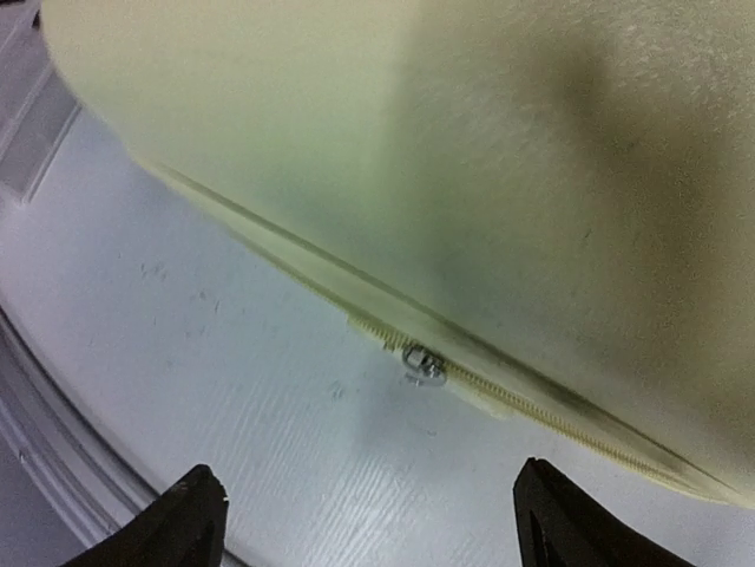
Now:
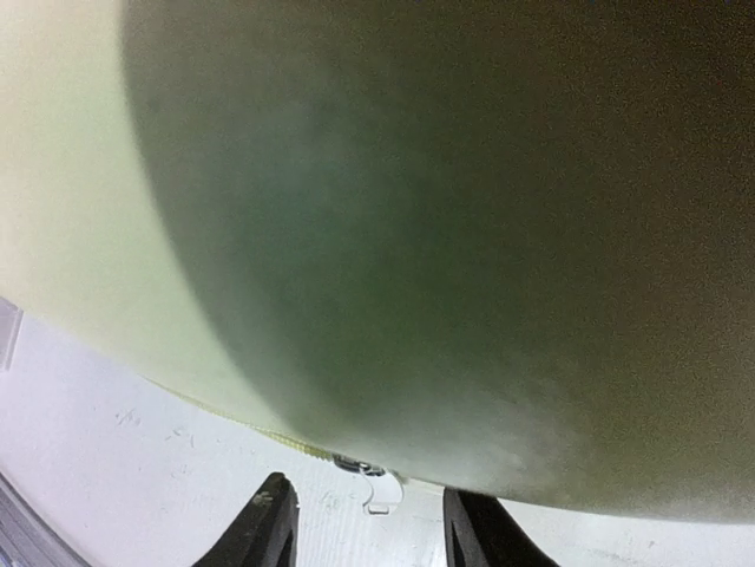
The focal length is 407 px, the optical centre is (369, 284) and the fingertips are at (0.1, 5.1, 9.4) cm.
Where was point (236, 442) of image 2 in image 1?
[261, 316]
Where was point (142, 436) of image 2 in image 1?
[165, 291]
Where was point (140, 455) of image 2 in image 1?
[159, 308]
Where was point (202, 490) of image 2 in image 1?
[214, 354]
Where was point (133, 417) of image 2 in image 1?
[160, 271]
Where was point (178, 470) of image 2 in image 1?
[195, 330]
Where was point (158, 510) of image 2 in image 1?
[163, 363]
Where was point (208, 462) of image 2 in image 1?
[228, 329]
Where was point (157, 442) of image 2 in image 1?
[180, 300]
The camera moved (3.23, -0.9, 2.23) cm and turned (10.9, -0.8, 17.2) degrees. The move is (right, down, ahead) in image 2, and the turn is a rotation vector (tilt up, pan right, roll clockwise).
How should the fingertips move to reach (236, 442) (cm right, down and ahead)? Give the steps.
Match in image 1: (261, 316)
Lens distortion: too large to triangulate
Depth by eye ~ 23.5 cm
Right of the camera ~ -8.4 cm
Down from the camera ~ 9.9 cm
From the fingertips = (right, down, depth) - fingertips = (-8.4, 9.9, 23.5) - (0.1, 5.1, 9.4) = (-8.5, 4.8, 14.1) cm
Between the fingers? no
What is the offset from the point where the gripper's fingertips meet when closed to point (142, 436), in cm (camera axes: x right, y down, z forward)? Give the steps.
Match in image 1: (165, 291)
Lens distortion: too large to triangulate
Depth by eye ~ 25.7 cm
Right of the camera ~ -17.0 cm
Down from the camera ~ 11.3 cm
From the fingertips = (right, down, depth) - fingertips = (-17.0, 11.3, 25.7) - (0.1, 5.1, 9.4) = (-17.1, 6.2, 16.3) cm
Between the fingers? no
